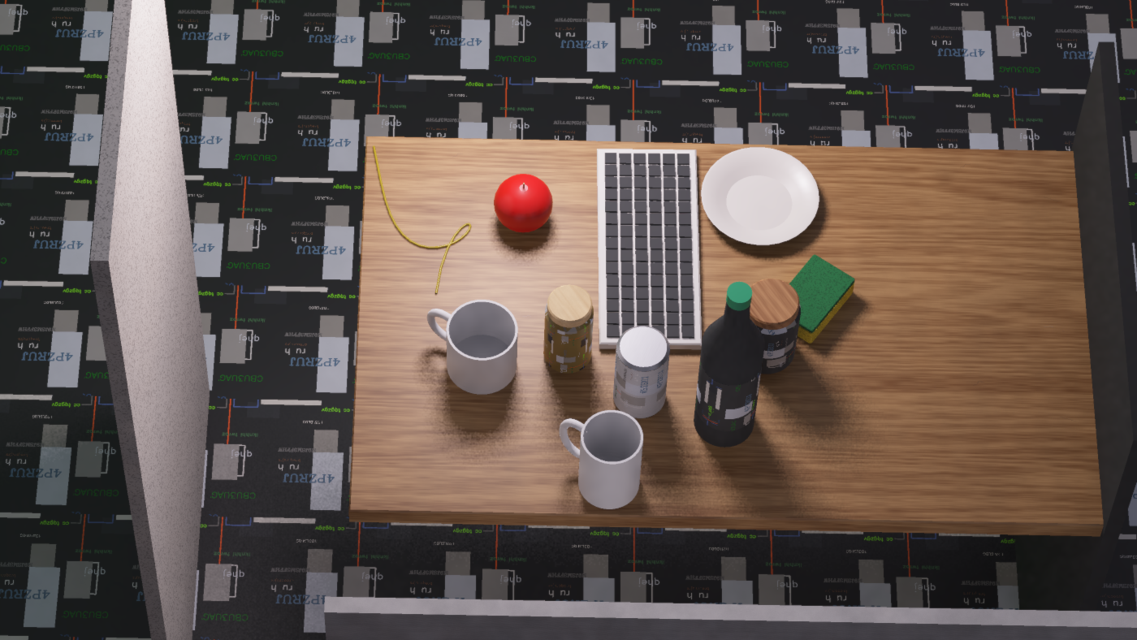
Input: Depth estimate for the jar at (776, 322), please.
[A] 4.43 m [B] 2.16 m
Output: [A] 4.43 m
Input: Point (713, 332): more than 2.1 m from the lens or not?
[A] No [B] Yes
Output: [B] Yes
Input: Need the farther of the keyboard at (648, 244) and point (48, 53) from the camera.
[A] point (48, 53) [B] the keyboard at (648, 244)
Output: [A] point (48, 53)
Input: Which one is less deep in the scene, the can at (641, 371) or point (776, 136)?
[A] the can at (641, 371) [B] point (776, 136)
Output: [A] the can at (641, 371)
